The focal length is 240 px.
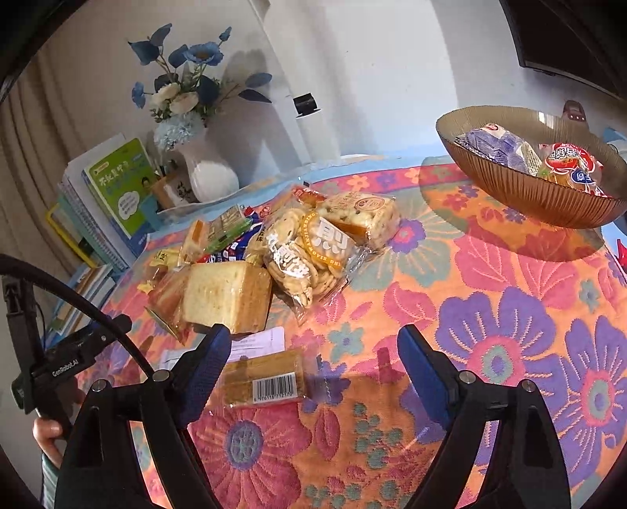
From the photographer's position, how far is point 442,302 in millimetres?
148

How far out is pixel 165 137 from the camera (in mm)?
326

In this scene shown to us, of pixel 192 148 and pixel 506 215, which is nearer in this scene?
pixel 506 215

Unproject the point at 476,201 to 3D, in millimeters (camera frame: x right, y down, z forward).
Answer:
(175, -64, 207)

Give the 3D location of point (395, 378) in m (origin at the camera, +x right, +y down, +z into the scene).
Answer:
(0.050, 0.070, 0.126)

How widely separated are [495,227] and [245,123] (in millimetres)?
446

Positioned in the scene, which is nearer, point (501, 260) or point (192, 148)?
point (501, 260)

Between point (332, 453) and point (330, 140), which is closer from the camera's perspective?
point (332, 453)

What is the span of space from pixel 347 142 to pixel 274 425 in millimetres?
437

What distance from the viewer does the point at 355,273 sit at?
20.0cm

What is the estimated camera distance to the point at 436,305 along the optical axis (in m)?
0.149

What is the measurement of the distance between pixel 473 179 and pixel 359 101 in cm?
26.7

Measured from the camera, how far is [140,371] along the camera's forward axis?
0.196 m

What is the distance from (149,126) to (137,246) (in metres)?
0.295

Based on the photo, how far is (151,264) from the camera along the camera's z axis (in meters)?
0.308

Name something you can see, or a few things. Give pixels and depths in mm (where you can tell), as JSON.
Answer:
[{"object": "small barcoded cake bar", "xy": [267, 378], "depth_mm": 143}, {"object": "white paper slip", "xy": [259, 341], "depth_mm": 175}, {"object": "round biscuit pack", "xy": [310, 259], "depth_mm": 178}, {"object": "brown ribbed bowl", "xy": [521, 188]}]

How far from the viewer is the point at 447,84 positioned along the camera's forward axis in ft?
0.918

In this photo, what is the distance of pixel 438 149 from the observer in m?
0.350
